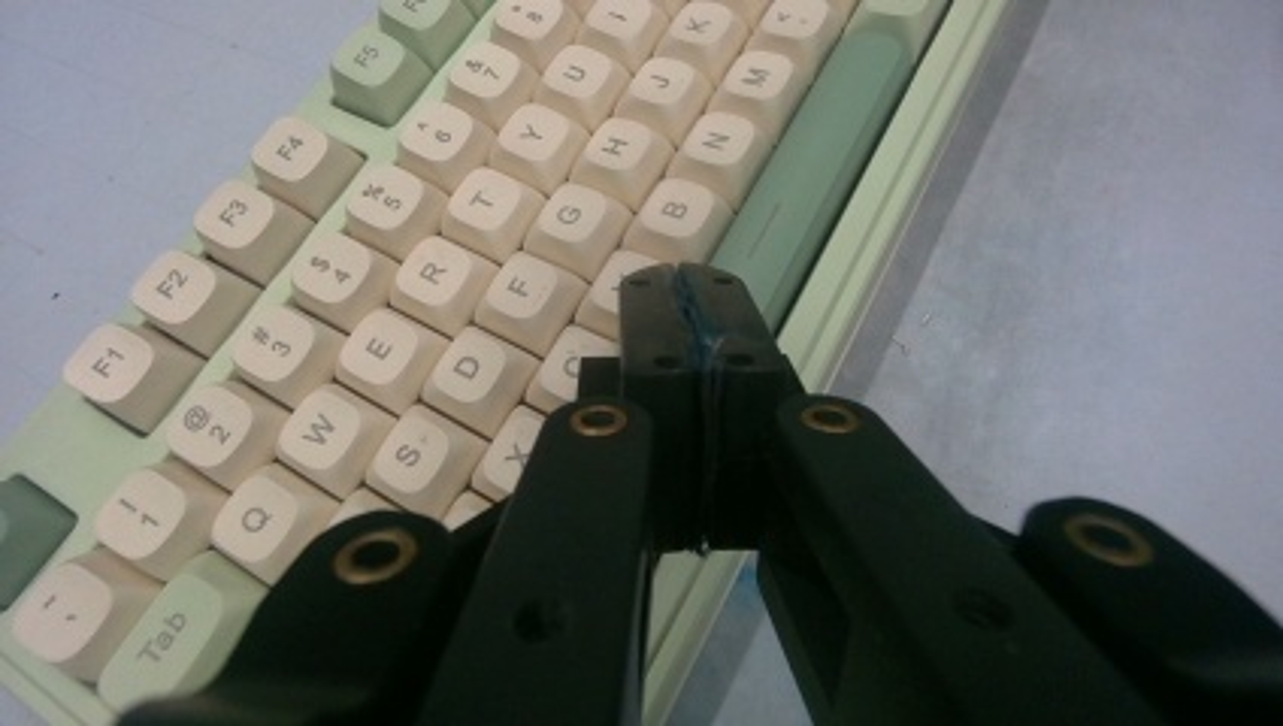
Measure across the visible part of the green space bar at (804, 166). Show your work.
Actual size ≈ 1.7 cm
Edges: (776, 151), (848, 190)
Size in pixels = √((848 − 776)² + (190 − 151)²) = 82 px
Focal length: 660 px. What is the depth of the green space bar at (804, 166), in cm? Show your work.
Distance from the camera = focal length × actual size / size in pixels = 660 × 1.7 / 82 = 13.7 cm
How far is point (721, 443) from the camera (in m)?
0.085
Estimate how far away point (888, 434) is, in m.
0.075
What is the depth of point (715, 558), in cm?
11.4
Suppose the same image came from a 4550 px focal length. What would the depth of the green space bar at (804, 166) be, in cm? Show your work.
Distance from the camera = focal length × actual size / size in pixels = 4550 × 1.7 / 82 = 94.3 cm
